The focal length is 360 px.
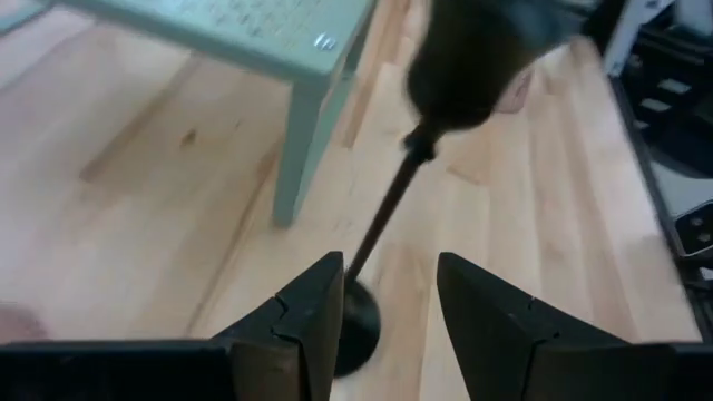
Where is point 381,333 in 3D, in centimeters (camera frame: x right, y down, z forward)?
(1.4, 8.2, 23.0)

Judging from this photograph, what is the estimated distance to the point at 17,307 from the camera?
19.0 cm

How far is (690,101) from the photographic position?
0.612 meters

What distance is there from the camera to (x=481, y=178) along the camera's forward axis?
0.333 metres

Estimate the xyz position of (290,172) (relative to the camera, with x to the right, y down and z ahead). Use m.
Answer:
(-0.042, -0.019, 0.217)

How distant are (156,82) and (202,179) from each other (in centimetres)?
10.8

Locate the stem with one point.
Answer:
(386, 213)

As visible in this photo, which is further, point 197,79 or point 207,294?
point 197,79

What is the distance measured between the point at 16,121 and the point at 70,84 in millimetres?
49

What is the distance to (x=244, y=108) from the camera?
0.309 m

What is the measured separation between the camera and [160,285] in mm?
213

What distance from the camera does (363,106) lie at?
350 mm

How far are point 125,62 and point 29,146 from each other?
10.5 cm

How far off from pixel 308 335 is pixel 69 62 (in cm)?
34.8

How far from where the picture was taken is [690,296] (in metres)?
0.308

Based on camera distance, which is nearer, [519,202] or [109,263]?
[109,263]

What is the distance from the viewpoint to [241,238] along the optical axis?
0.797 ft

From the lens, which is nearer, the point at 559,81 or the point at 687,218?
the point at 687,218
